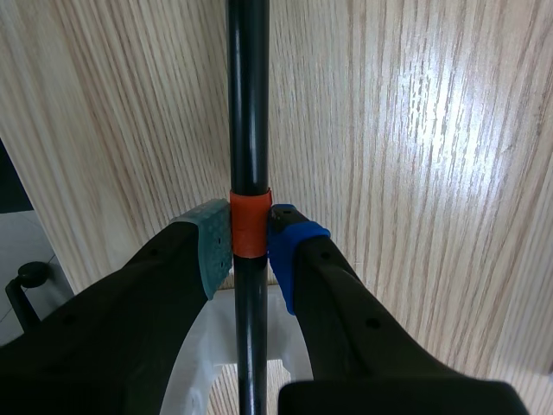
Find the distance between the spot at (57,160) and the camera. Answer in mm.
about 122 millimeters
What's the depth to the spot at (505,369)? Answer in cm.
about 18.6 centimeters
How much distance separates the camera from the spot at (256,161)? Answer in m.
about 0.096 meters
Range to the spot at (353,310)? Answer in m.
about 0.065 meters
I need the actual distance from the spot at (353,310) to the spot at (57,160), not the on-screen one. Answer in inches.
about 4.6 inches
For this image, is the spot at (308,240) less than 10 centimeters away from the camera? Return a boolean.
true
